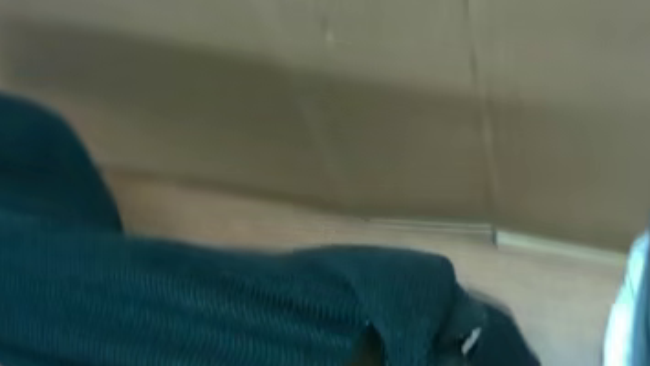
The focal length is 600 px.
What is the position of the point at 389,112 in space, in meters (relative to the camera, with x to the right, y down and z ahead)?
(0.052, -0.056, 0.464)

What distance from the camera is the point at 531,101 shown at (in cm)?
40.1

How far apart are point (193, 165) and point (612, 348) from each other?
0.443 m

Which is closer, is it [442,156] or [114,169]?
[442,156]

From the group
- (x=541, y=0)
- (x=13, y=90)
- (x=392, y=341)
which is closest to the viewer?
(x=392, y=341)

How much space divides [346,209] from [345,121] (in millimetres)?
153

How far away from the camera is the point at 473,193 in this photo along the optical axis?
531mm

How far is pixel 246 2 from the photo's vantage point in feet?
1.327

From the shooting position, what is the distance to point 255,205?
2.160ft

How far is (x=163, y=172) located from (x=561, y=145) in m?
0.442

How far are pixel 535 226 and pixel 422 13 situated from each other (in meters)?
0.273

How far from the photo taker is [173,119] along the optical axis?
58.0 centimetres

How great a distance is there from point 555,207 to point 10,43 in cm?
50.6

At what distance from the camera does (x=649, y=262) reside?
0.443 metres

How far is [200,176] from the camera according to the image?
0.673m

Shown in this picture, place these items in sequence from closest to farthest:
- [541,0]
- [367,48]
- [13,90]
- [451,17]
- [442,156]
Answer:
1. [541,0]
2. [451,17]
3. [367,48]
4. [442,156]
5. [13,90]

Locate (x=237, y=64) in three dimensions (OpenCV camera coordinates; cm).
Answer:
(-6.7, -9.3, 47.2)

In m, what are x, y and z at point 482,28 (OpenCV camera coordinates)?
(0.099, -0.097, 0.357)

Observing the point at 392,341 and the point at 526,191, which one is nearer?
the point at 392,341

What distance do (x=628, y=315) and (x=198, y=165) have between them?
441 millimetres

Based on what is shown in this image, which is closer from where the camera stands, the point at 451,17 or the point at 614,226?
the point at 451,17

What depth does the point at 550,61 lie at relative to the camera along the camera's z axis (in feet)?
1.189

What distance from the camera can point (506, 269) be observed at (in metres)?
0.540
